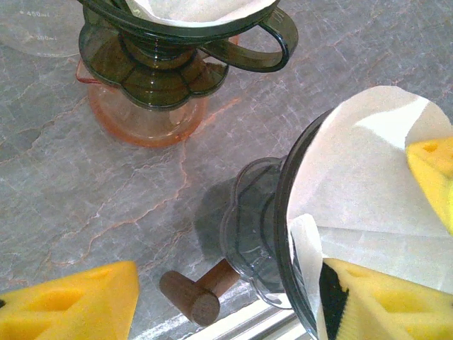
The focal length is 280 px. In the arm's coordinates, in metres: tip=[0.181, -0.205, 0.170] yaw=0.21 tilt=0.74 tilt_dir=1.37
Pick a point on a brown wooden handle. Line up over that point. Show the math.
Brown wooden handle: pixel (195, 294)
Where the gripper would land: (166, 247)
Error right in the image ≈ 0.006 m
Error up in the image ≈ -0.023 m
Image right, in the arm's axes = (cos(yaw), sin(yaw)) = (cos(0.21), sin(0.21)) = (0.978, 0.208)
Image up, in the arm's axes = (-sin(yaw), cos(yaw)) = (-0.208, 0.978)
Move = error right * image right + error up * image up = 0.006 * (0.978, 0.208) + (-0.023) * (-0.208, 0.978) = (0.011, -0.021) m
New position = tip + move = (0.181, -0.205) + (0.011, -0.021) = (0.192, -0.226) m
Length of the move = sqrt(0.011^2 + (-0.021)^2) = 0.024 m
Lined up to begin with (within 0.02 m)? 0.024 >= 0.02, so no
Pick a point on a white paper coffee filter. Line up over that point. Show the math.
White paper coffee filter: pixel (368, 177)
Where the gripper would land: (166, 247)
Error right in the image ≈ 0.065 m
Error up in the image ≈ 0.036 m
Image right, in the arm's axes = (cos(yaw), sin(yaw)) = (cos(0.21), sin(0.21)) = (0.978, 0.208)
Image up, in the arm's axes = (-sin(yaw), cos(yaw)) = (-0.208, 0.978)
Move = error right * image right + error up * image up = 0.065 * (0.978, 0.208) + 0.036 * (-0.208, 0.978) = (0.056, 0.049) m
New position = tip + move = (0.181, -0.205) + (0.056, 0.049) = (0.237, -0.156) m
Length of the move = sqrt(0.056^2 + 0.049^2) = 0.074 m
Lined up to begin with (within 0.02 m)? 0.074 >= 0.02, so no
